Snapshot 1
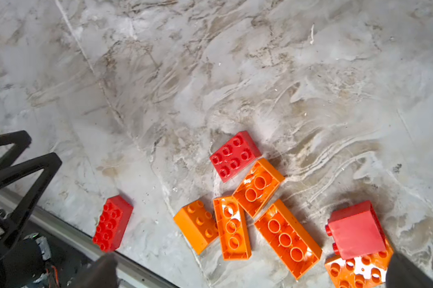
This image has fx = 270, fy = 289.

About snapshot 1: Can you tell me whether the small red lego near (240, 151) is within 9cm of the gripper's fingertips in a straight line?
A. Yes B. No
B
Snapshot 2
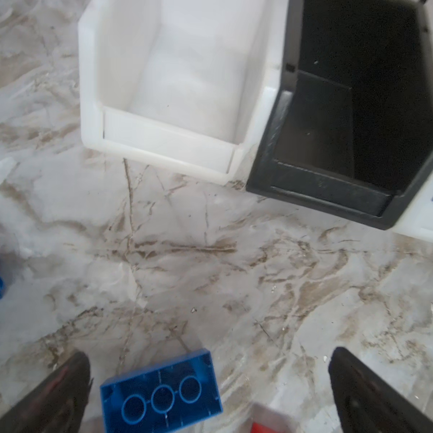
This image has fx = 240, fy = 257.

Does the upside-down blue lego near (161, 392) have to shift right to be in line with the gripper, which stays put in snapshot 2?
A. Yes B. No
A
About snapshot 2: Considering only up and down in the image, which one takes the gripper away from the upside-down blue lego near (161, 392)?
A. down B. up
B
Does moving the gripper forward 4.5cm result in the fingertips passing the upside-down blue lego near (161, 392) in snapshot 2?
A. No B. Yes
B
